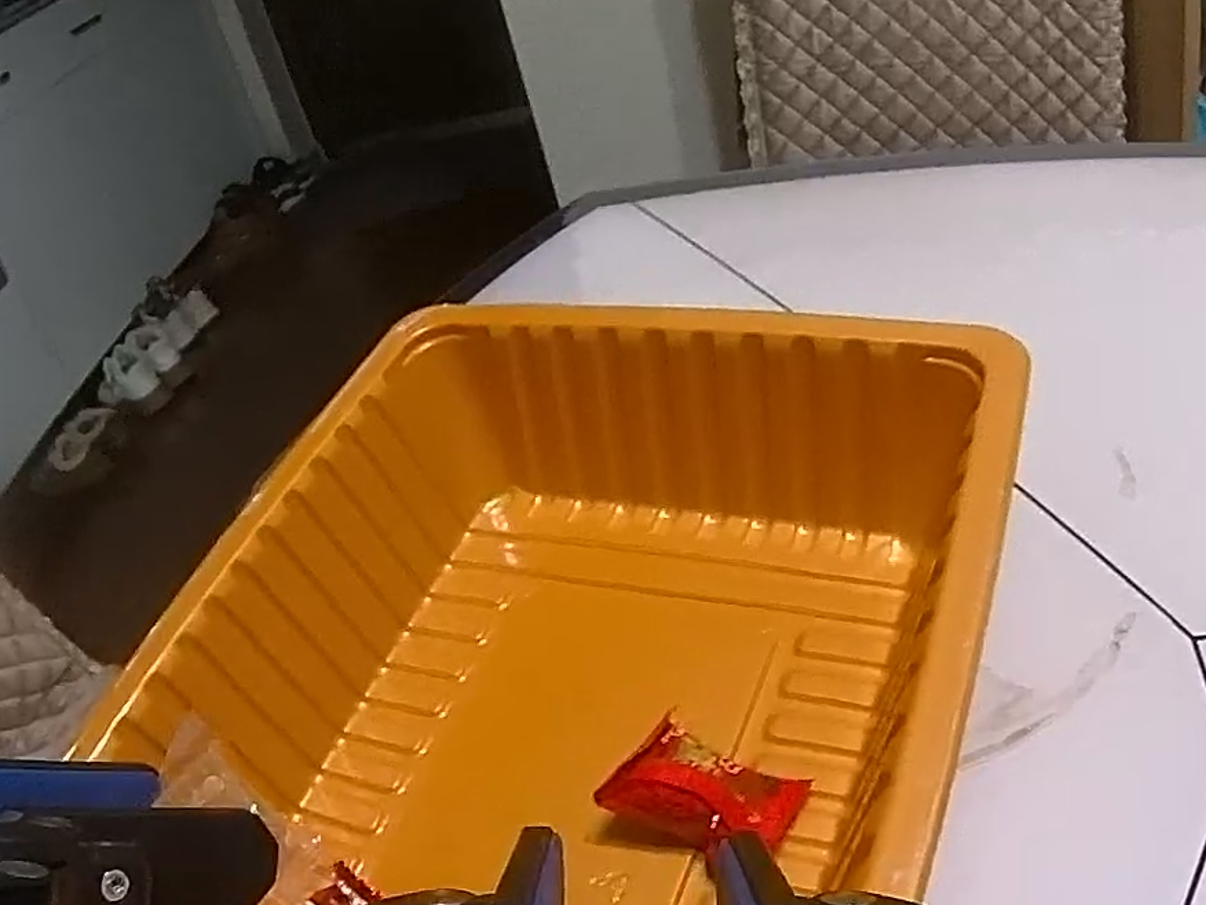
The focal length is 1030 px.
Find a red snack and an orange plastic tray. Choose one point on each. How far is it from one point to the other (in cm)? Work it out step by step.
Red snack: pixel (675, 783), depth ≈ 25.5 cm
Orange plastic tray: pixel (552, 528), depth ≈ 36.2 cm
Gap in the image plane ≈ 8.2 cm
Depth gap = 36.2 - 25.5 = 10.7 cm
Total distance = sqrt(gap in the image plane^2 + depth gap^2) = sqrt(8.2^2 + 10.7^2) = 13.5 cm
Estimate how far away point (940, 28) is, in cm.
94.4
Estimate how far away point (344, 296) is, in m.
2.228
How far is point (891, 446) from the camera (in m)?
0.309
